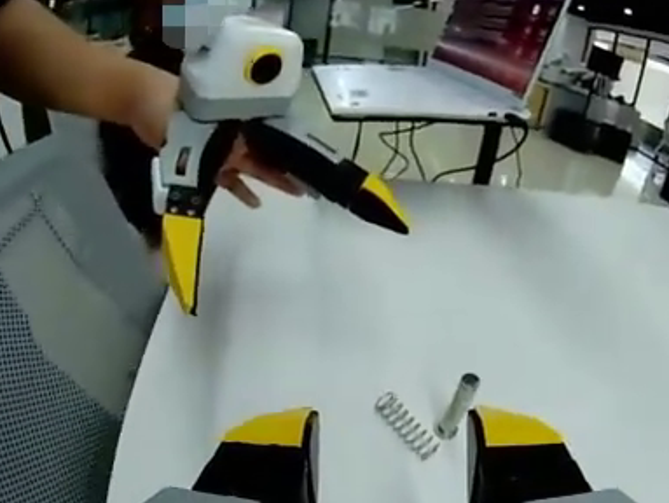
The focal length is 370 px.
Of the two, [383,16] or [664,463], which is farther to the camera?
[383,16]

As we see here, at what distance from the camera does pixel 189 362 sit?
25.7 cm

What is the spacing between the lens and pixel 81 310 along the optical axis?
23.0 centimetres

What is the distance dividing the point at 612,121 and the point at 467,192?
532.1cm

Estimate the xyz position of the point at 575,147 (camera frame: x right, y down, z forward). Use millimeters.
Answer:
(3168, -1412, 4046)

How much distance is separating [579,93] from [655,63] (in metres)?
1.89

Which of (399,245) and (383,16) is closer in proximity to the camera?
(399,245)

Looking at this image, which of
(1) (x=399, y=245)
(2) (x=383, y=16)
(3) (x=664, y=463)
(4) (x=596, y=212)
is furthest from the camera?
(2) (x=383, y=16)

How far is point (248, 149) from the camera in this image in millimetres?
275

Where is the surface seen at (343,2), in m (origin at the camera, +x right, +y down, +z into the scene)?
(0.018, -3.812, 4.778)

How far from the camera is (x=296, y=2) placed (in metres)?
4.82

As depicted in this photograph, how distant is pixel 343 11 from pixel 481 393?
5959 mm

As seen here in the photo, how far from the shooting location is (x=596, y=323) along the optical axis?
30.3 cm

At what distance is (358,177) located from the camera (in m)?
0.25

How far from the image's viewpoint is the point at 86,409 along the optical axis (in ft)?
0.67

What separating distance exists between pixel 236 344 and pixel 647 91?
21.761 feet

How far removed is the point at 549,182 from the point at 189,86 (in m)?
3.47

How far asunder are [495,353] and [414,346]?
0.07 meters

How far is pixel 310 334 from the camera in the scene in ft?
0.95

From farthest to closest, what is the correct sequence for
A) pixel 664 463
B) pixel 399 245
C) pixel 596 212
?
pixel 596 212 → pixel 399 245 → pixel 664 463

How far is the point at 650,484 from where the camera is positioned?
152 mm

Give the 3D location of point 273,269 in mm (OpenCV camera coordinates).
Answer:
(-60, 18, 361)

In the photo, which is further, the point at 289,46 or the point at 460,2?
the point at 460,2
